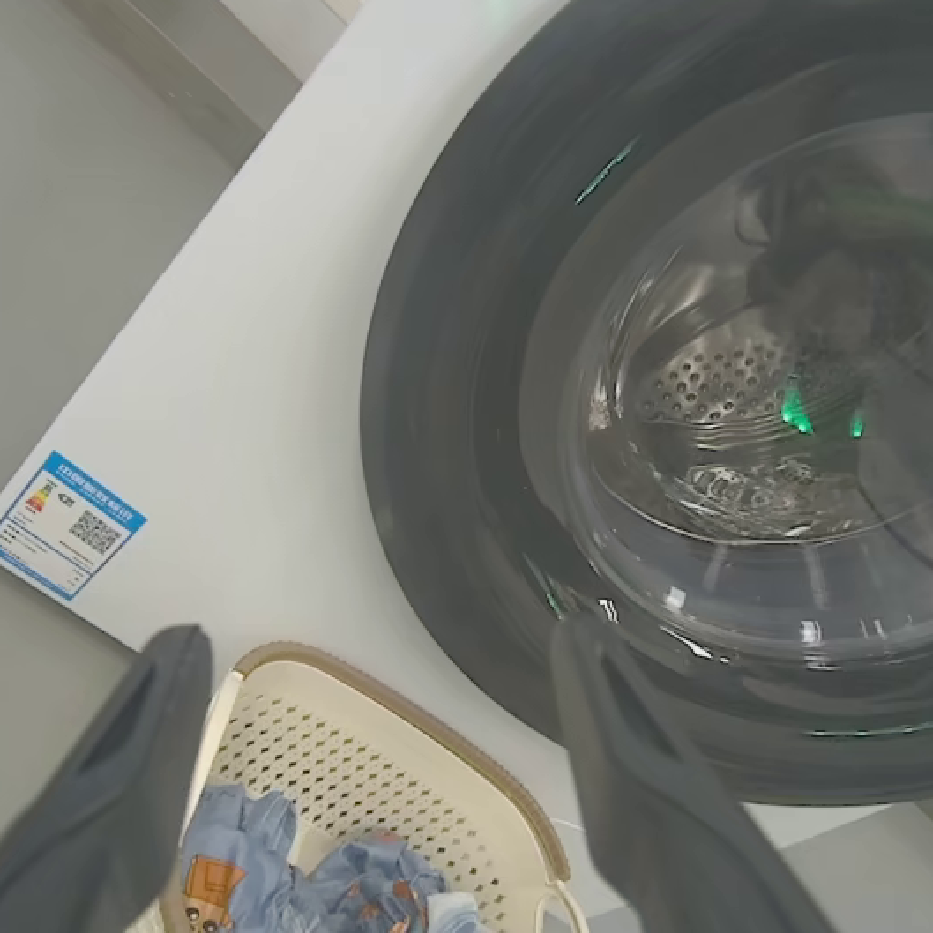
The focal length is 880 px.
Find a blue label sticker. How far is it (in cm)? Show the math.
Pixel: (71, 524)
Endpoints: (18, 497), (106, 562)
Span in the image = √((106 − 18)² + (562 − 497)²) = 109 px
Actual span ≈ 6.1 cm
Depth = focal length × actual span ÷ span in the image = 880 × 6.1 ÷ 109 = 49.2 cm
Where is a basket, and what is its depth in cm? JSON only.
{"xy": [313, 736], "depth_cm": 56.8}
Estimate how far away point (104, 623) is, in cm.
54.9
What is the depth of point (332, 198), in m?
0.372
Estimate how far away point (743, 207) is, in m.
0.370
